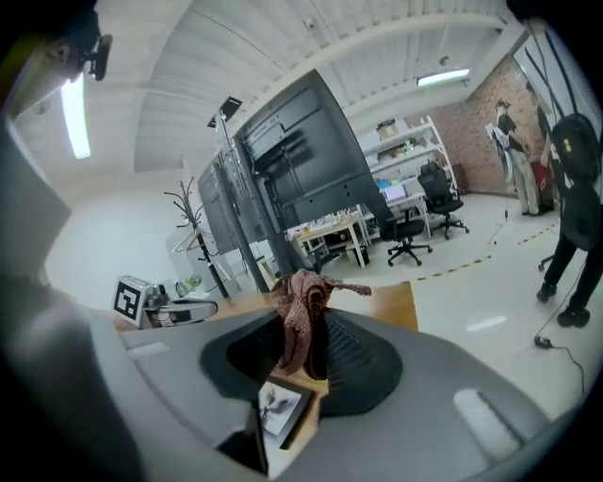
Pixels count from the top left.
(1) From the camera, how far is the point at <433, 225>?
Solution: about 2.12 meters
(2) Tell me the distance from the viewpoint to the point at <401, 237>.
Solution: about 1.64 meters
(3) Please tell me the depth of the point at <234, 119> as seen from the camera.
Solution: about 0.68 meters
(4) Length of the straight line joining the point at <401, 253> and the point at <234, 119>?
Solution: about 2.54 meters
(5) How far away does the point at <216, 254> sit from the point where this was shot?
Solution: about 1.12 meters
(6) The point at <401, 253>: how much farther than the point at <180, 267>?
Solution: about 0.52 meters
(7) Distance of the point at <339, 109> from the lens?
Solution: about 0.45 meters
(8) distance from the point at <180, 267> to the point at <339, 109>?
Solution: about 2.16 meters
